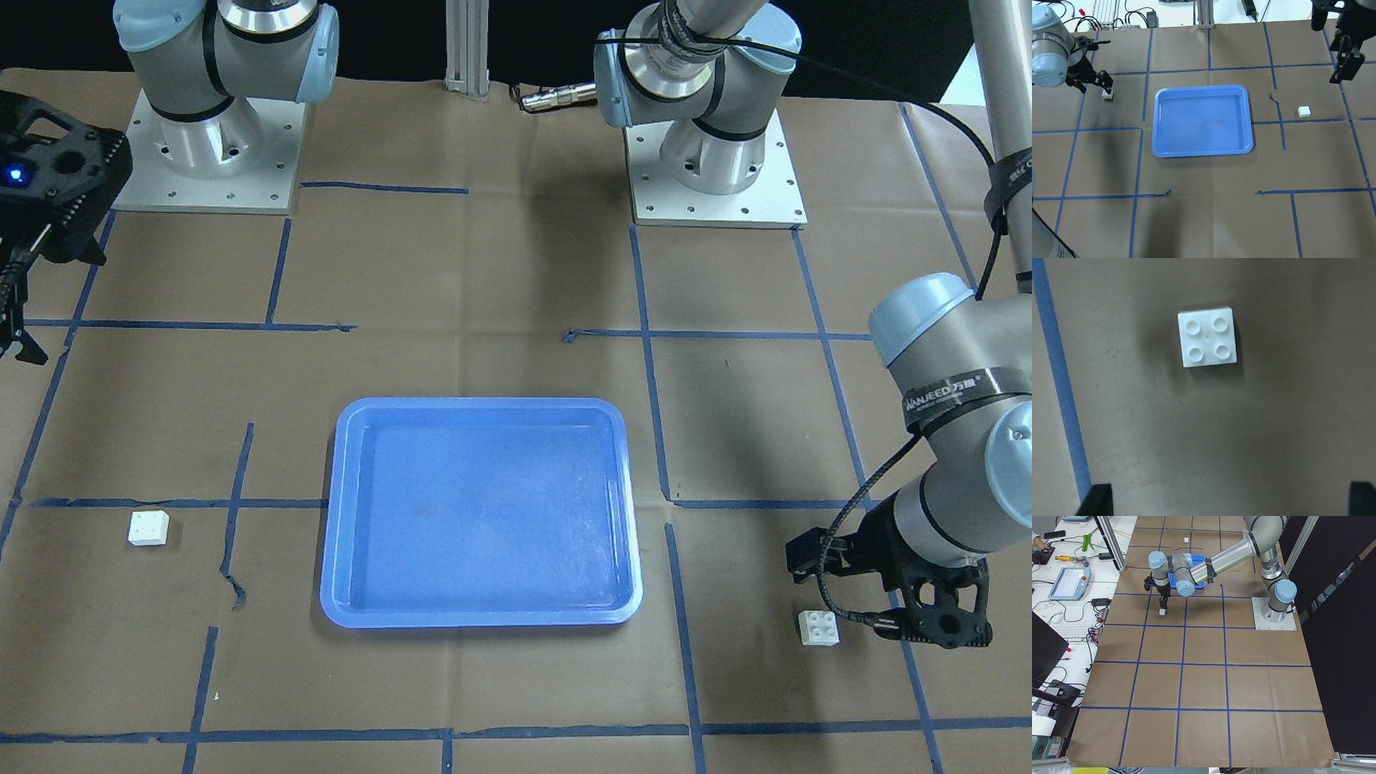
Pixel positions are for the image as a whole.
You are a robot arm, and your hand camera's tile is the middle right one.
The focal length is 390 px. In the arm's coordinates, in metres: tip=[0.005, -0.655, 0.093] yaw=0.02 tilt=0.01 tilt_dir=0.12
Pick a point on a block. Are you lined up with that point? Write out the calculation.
Block: pixel (1208, 337)
Spot straight below the gripper: (1221, 421)
Offset right in the picture ≈ -0.008 m
Offset up in the picture ≈ 0.057 m
Picture right, in the arm's axes = (cos(yaw), sin(yaw)) = (cos(0.02), sin(0.02)) = (1.000, 0.020)
Picture up, in the arm's axes = (-sin(yaw), cos(yaw)) = (-0.020, 1.000)
Move = offset right * picture right + offset up * picture up = -0.008 * (1.000, 0.020) + 0.057 * (-0.020, 1.000) = (-0.009, 0.057) m
Target = tip + move = (0.005, -0.655) + (-0.009, 0.057) = (-0.004, -0.598) m
Length of the move = sqrt((-0.009)^2 + 0.057^2) = 0.058 m
Lined up (within 0.02 m)? 0.058 >= 0.02, so no
